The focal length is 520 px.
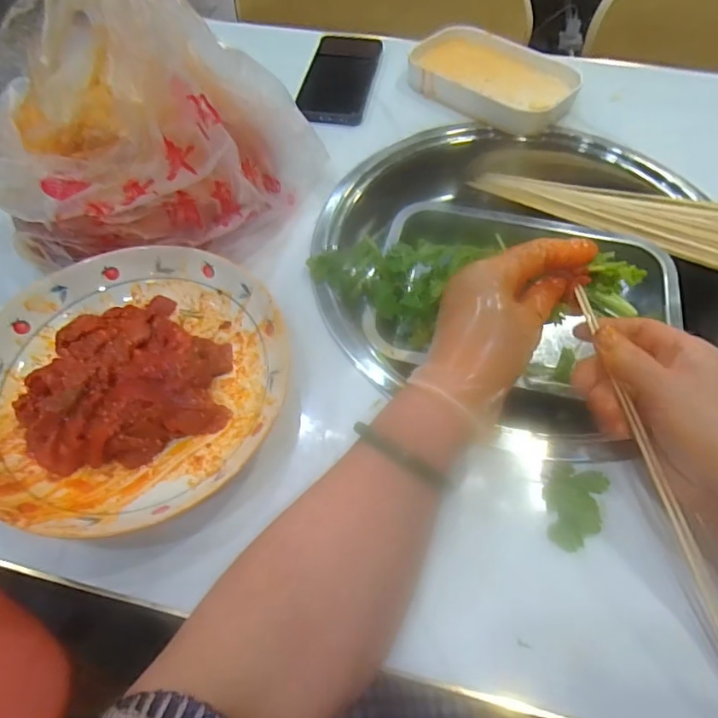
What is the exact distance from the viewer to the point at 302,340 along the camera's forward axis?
430 mm

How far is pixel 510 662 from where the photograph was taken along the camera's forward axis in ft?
1.006

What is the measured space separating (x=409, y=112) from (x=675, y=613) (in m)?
0.540

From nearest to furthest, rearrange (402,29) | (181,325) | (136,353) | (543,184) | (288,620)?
(288,620)
(136,353)
(181,325)
(543,184)
(402,29)

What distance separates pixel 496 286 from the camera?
341 mm

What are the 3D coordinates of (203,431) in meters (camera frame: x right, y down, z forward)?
(-0.112, 0.051, 0.371)

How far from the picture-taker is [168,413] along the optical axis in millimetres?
355

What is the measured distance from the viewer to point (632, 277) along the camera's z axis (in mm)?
361

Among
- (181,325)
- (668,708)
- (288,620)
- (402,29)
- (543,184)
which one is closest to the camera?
(288,620)

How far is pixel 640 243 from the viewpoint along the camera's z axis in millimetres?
490

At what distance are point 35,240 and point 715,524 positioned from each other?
1.735 feet

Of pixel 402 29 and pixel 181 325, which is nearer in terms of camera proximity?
pixel 181 325

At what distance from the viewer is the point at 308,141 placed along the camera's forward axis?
0.493 meters

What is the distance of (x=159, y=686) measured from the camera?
0.238 m

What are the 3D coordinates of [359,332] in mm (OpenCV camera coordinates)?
(0, -23, 438)

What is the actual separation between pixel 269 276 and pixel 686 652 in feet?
1.314

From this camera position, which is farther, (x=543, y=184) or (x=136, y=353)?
(x=543, y=184)

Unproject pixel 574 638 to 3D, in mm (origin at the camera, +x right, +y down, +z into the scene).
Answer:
(128, 166, 315)

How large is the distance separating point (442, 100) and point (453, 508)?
1.531 feet

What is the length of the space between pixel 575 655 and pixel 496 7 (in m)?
0.746

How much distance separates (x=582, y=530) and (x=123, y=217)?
40.4 centimetres

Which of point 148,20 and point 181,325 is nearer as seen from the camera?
point 148,20

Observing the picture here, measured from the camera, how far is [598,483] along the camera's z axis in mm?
352
